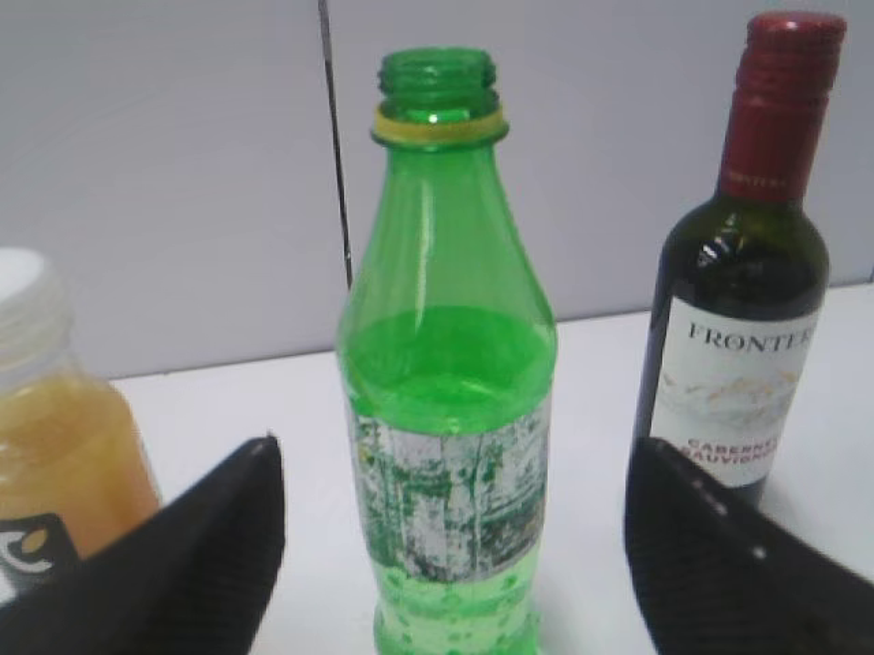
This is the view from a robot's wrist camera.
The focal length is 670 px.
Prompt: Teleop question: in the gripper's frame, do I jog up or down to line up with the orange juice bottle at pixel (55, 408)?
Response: Down.

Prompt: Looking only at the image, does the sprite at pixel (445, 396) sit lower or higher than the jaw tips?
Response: Higher.

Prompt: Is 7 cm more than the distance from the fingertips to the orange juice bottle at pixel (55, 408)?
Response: No.

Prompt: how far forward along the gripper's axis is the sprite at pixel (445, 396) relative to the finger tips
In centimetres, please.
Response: 5.1 cm.

